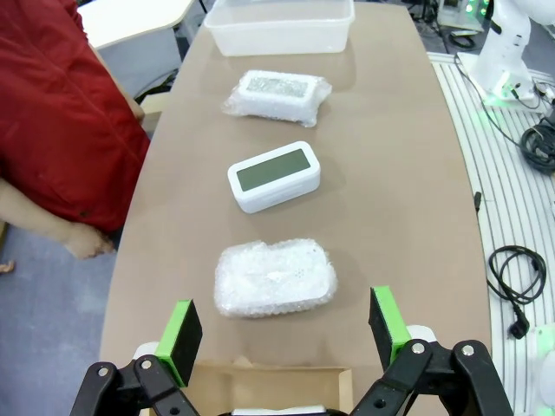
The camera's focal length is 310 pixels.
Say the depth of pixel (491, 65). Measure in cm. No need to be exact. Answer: I'd say 66 cm.
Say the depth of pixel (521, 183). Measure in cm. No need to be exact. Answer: I'd say 60 cm.
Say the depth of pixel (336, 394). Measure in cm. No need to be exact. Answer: I'd say 36 cm.
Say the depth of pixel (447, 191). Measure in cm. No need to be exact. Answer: I'd say 47 cm.
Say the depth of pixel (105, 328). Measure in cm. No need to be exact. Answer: I'd say 43 cm.
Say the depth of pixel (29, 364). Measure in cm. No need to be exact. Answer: I'd say 127 cm.
